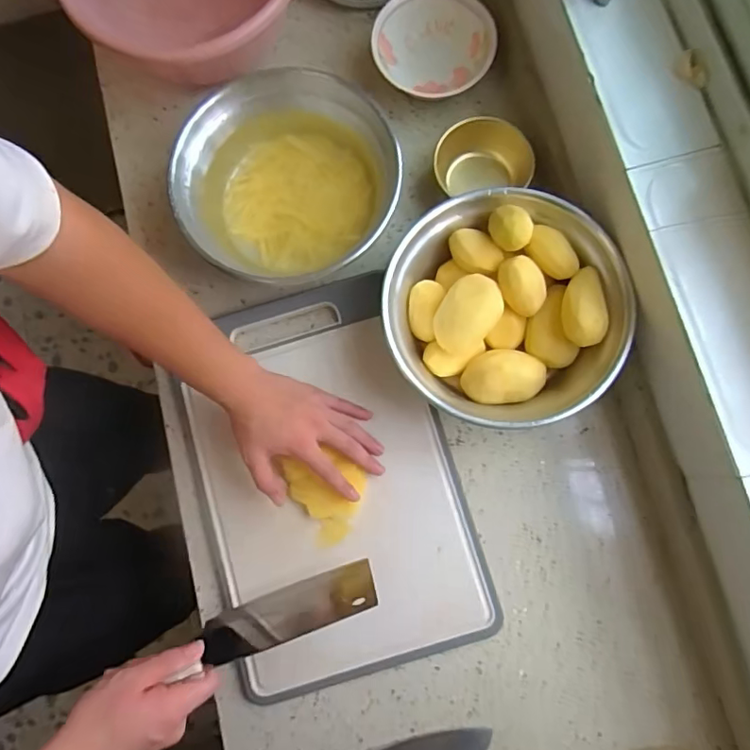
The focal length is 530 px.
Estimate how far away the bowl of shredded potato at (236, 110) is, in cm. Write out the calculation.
Opposite edges: (166, 178), (403, 178)
True size ≈ 27.7 cm
Apparent size = 403 − 166 = 237 px
Depth = focal length × true size / apparent size = 530 × 27.7 / 237 = 61.9 cm
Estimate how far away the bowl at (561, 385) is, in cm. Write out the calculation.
Opposite edges: (380, 311), (637, 311)
True size ≈ 28.5 cm
Apparent size = 637 − 380 = 257 px
Depth = focal length × true size / apparent size = 530 × 28.5 / 257 = 58.8 cm
